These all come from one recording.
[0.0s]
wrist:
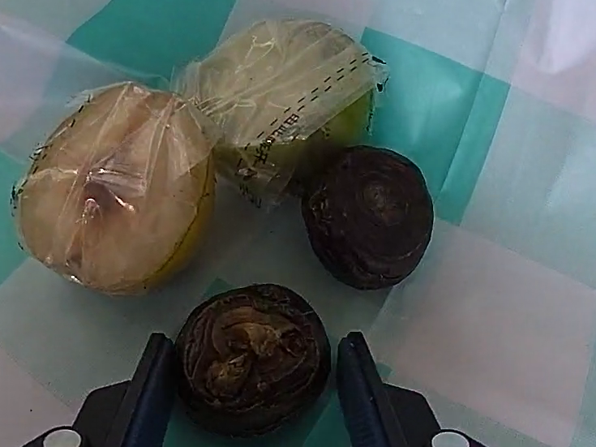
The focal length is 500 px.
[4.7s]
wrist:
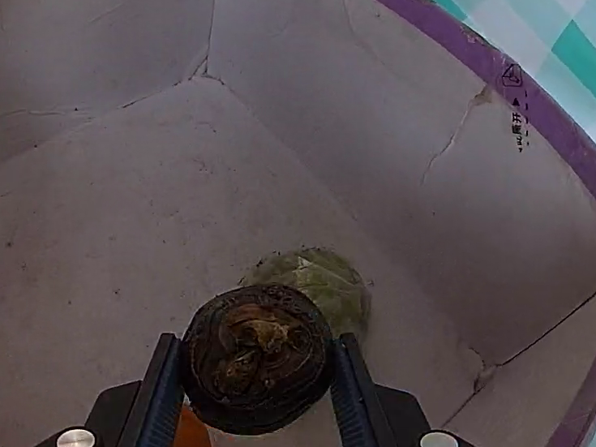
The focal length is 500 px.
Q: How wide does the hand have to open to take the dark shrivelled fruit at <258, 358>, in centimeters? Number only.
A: 3.4
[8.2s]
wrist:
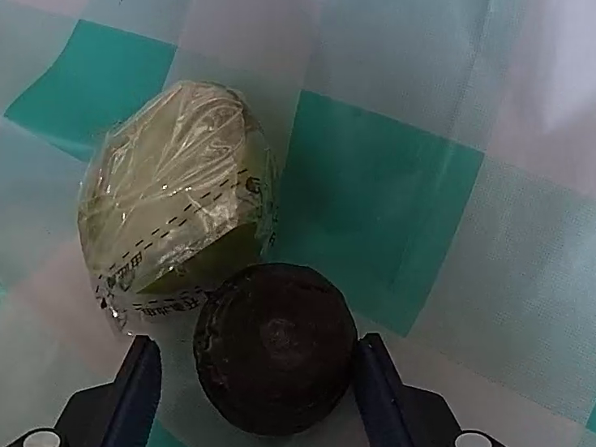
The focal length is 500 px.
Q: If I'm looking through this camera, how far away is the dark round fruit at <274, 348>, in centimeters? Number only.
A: 10.9
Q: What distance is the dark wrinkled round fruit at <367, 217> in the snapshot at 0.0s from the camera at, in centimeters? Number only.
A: 13.3
